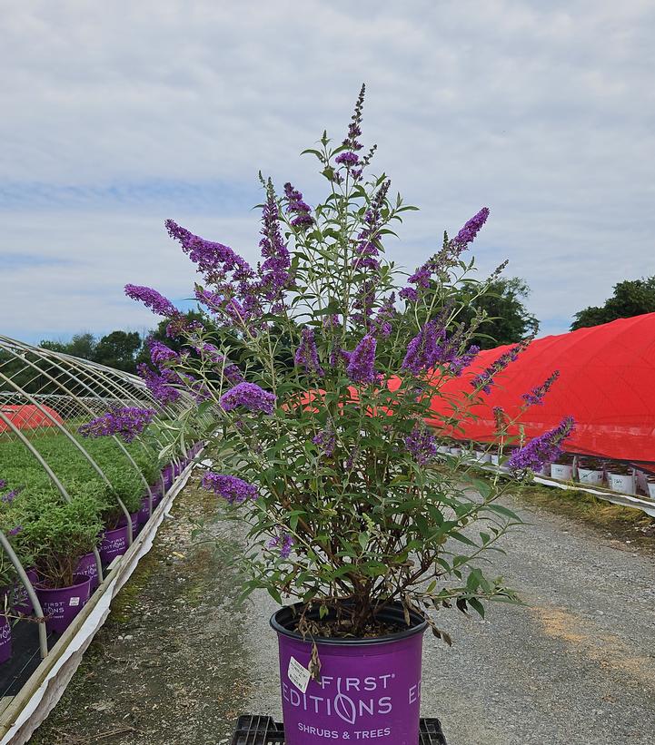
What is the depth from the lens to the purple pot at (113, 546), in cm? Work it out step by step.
Edges: (106, 531), (106, 566)
Actual size across the view ≈ 36.9 cm
Apparent size = 566 − 531 = 35 px
Focal length ≈ 680 px
Distance = focal length × actual size / apparent size = 680 × 36.9 / 35 = 716.9 cm
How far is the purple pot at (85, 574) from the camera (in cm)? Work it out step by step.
Edges: (94, 552), (90, 593)
Actual size across the view ≈ 33.6 cm
Apparent size = √((94 − 90)² + (593 − 552)²) = 41 px
Distance = focal length × actual size / apparent size = 680 × 33.6 / 41 = 557.3 cm
